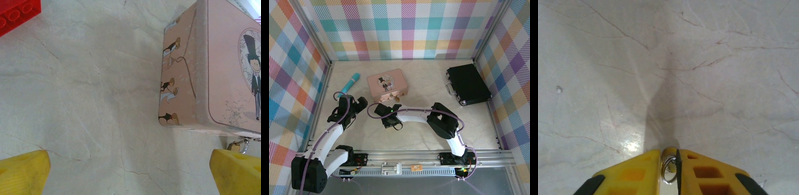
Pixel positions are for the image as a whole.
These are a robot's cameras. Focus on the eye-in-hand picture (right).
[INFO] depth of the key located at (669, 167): 4 inches
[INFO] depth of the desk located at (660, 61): 4 inches
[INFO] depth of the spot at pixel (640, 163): 3 inches
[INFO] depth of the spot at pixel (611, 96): 4 inches
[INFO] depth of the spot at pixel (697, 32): 3 inches
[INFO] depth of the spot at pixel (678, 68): 4 inches
